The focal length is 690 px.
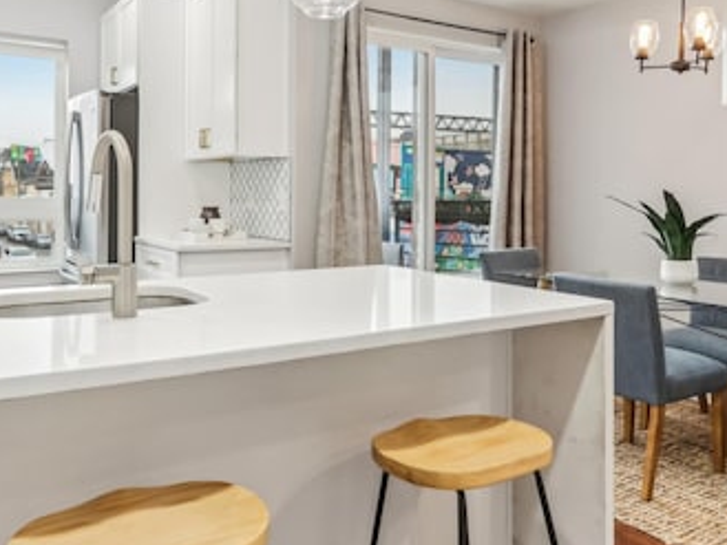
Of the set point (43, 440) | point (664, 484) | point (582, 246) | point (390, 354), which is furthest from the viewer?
point (582, 246)

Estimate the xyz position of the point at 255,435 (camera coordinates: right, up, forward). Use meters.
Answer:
(-0.25, -0.36, 1.60)

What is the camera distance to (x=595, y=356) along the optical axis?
71.4 inches

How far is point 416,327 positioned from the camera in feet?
4.60

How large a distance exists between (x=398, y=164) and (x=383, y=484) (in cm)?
305

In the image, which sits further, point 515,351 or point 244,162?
point 244,162

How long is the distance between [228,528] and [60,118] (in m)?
4.31

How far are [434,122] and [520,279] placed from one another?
1.26 m

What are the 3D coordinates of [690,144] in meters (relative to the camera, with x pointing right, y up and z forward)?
(1.91, 0.76, 4.13)

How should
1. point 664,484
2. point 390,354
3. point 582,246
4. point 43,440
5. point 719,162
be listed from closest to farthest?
point 43,440 < point 390,354 < point 664,484 < point 719,162 < point 582,246

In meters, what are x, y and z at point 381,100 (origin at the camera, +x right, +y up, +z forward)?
(0.11, 1.09, 4.30)

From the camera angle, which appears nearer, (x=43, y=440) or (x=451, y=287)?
(x=43, y=440)

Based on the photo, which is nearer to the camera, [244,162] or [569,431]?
[569,431]

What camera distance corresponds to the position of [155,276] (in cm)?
388

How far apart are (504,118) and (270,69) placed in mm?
1760

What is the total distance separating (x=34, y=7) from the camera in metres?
4.40

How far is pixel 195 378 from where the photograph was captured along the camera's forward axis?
150cm

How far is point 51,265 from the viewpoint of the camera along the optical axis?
4804mm

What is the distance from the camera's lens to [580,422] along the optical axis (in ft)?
6.10

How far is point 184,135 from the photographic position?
4.13 meters

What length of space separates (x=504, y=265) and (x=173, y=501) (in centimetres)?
290

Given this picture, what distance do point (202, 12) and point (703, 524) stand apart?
3421 millimetres

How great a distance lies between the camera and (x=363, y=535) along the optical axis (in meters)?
1.80
